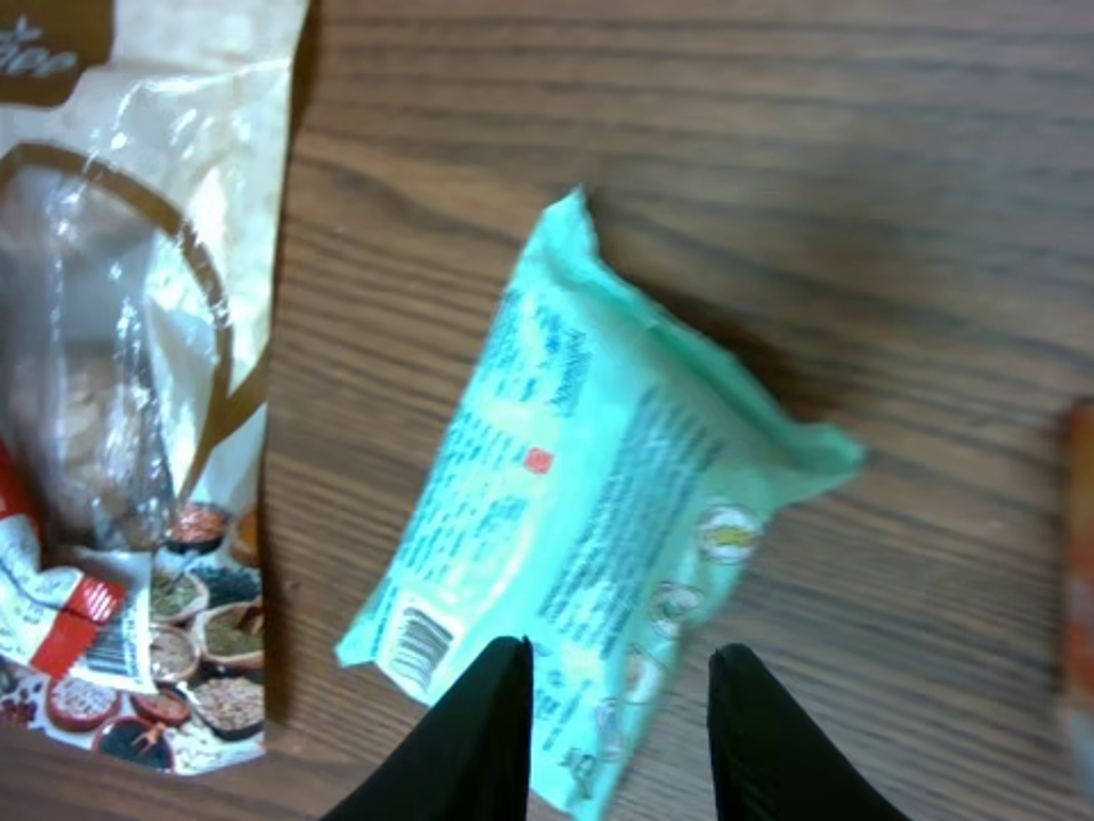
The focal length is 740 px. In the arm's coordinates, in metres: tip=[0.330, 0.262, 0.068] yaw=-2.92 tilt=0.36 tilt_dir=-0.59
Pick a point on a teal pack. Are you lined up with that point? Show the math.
Teal pack: at (625, 457)
Spot straight below the gripper: (683, 564)
Gap right in the image ≈ -0.012 m
Gap up in the image ≈ 0.018 m
Image right, in the arm's axes = (cos(yaw), sin(yaw)) = (cos(-2.92), sin(-2.92)) = (-0.976, -0.220)
Image up, in the arm's axes = (-sin(yaw), cos(yaw)) = (0.220, -0.976)
Move = gap right × image right + gap up × image up = -0.012 × (-0.976, -0.220) + 0.018 × (0.220, -0.976) = (0.016, -0.015) m
New position = tip + move = (0.330, 0.262) + (0.016, -0.015) = (0.346, 0.247) m
Distance to move = √(0.016² + (-0.015)²) = 0.022 m
Lined up (within 0.02 m)? 0.022 ≥ 0.02, so no
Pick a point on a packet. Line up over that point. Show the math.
Packet: at (99, 110)
Spot straight below the gripper: (683, 564)
Gap right in the image ≈ -0.141 m
Gap up in the image ≈ 0.088 m
Image right, in the arm's axes = (cos(yaw), sin(yaw)) = (cos(-2.92), sin(-2.92)) = (-0.976, -0.220)
Image up, in the arm's axes = (-sin(yaw), cos(yaw)) = (0.220, -0.976)
Move = gap right × image right + gap up × image up = -0.141 × (-0.976, -0.220) + 0.088 × (0.220, -0.976) = (0.157, -0.055) m
New position = tip + move = (0.330, 0.262) + (0.157, -0.055) = (0.487, 0.207) m
Distance to move = √(0.157² + (-0.055)²) = 0.166 m
Lined up to begin with (within 0.02 m)? 0.166 ≥ 0.02, so no
